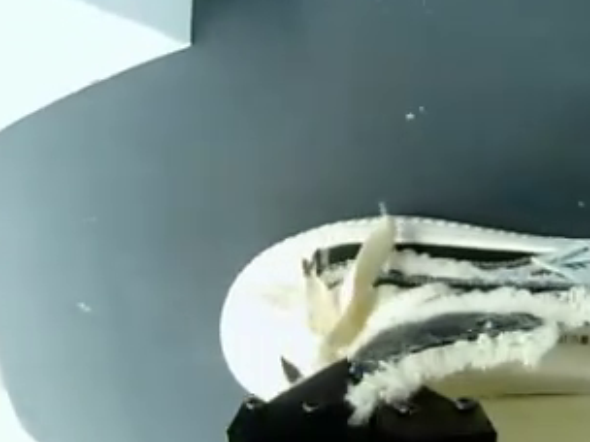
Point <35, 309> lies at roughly 35 cm from the camera.
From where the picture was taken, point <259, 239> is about 24 cm away.
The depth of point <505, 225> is 19 cm.
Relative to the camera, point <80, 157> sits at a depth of 30 cm.
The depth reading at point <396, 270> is 19 cm.
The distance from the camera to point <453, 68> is 19 cm.
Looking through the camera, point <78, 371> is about 33 cm away.
